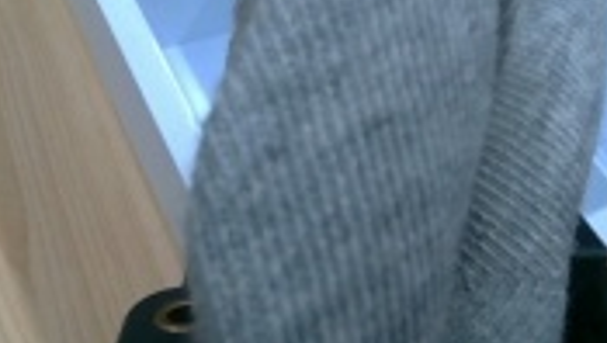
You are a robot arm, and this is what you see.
In camera coordinates, the grey sock at (390, 154) has a depth of 5.6 cm.
Comparing how far the spot at (8, 39) and the spot at (539, 244) are from the camera, the farther is the spot at (8, 39).
The camera is separated from the spot at (137, 12) by 19.4 cm.
In the real scene, the spot at (369, 53) and the grey sock at (390, 154) are separated by 0.8 cm, point to point.
The camera sees the spot at (369, 53) at a depth of 5.6 cm.
The distance between the lens and the spot at (178, 282) is 24.5 cm.
The spot at (459, 209) is at a depth of 6.2 cm.
Measured from the camera, the spot at (175, 330) is 7.8 cm away.
